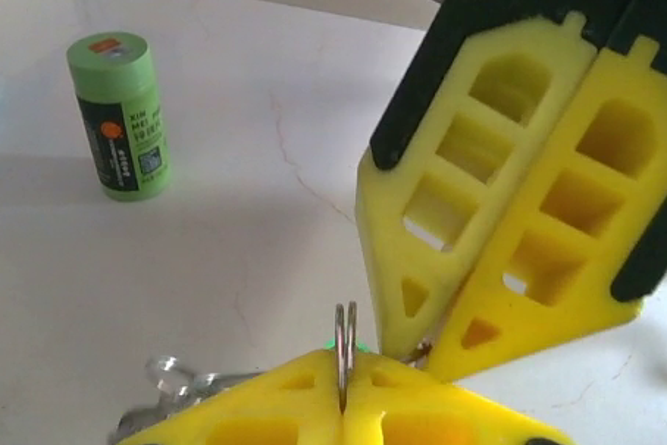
**Swinging the camera right or left: which one points it more away from the green cylinder at (110, 65)?
(A) left
(B) right**
B

**If a printed copy of the photo were rotated by 180 degrees twice, where would the green cylinder at (110, 65) be, right or left?
(A) right
(B) left**
B

